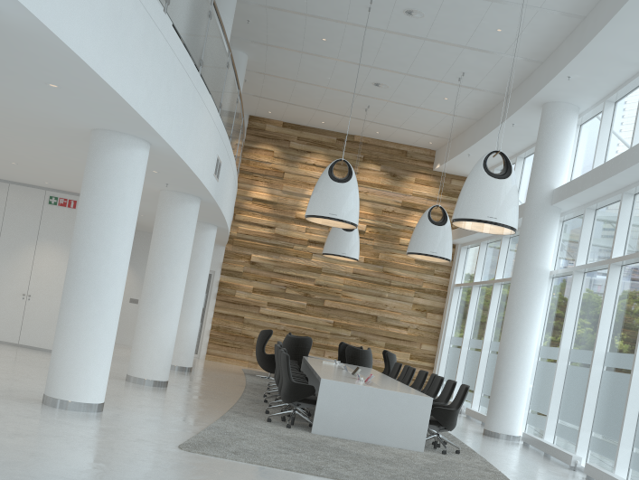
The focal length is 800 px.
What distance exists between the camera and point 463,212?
10556 millimetres

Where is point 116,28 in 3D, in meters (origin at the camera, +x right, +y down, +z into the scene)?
(-1.72, -1.77, 7.05)

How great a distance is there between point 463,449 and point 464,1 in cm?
681

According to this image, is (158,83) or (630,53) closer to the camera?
(158,83)

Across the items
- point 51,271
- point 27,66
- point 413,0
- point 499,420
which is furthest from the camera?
point 51,271

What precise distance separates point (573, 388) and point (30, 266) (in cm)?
1022

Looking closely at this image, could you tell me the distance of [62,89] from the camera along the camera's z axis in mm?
7530

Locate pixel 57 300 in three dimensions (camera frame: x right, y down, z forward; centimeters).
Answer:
(-502, 117, 1539)

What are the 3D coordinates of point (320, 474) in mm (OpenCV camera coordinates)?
(7, 2213, 7407)

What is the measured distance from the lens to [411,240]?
15.5m

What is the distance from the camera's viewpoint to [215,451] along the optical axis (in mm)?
7618

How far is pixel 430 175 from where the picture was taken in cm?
2210

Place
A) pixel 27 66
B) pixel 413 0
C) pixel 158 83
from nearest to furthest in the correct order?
pixel 27 66
pixel 158 83
pixel 413 0

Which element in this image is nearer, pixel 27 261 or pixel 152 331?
pixel 152 331

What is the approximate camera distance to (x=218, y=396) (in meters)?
12.8

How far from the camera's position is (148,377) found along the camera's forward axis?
12509mm

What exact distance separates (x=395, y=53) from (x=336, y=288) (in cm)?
788

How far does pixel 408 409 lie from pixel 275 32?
8333 mm

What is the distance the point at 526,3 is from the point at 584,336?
17.3ft

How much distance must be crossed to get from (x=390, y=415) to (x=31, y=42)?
6309mm

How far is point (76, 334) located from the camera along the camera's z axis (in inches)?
344

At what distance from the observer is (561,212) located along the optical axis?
49.1 feet

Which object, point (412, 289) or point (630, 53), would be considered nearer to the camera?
point (630, 53)
